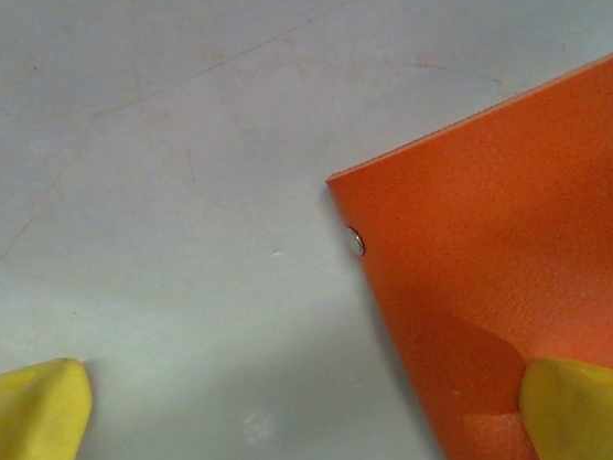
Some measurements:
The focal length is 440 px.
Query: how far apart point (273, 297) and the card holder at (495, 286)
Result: 4.7 centimeters
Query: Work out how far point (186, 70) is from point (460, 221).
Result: 6.5 centimeters
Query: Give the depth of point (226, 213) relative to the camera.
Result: 9.4 centimeters
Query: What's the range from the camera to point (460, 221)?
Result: 8.9 centimeters
